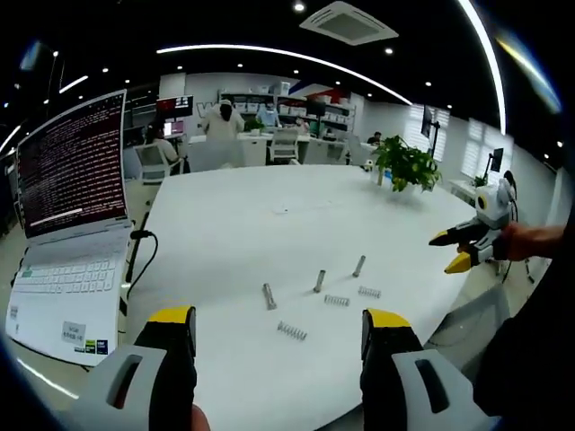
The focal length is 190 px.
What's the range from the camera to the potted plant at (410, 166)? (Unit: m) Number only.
0.733
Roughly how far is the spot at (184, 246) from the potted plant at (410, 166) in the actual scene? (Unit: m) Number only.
0.975
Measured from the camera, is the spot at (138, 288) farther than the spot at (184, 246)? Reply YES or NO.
NO.
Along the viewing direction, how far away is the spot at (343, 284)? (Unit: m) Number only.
0.396
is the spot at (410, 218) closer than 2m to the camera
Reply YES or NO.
YES.
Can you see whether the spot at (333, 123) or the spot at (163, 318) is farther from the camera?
spot at (333, 123)
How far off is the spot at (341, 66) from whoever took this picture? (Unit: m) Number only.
3.345
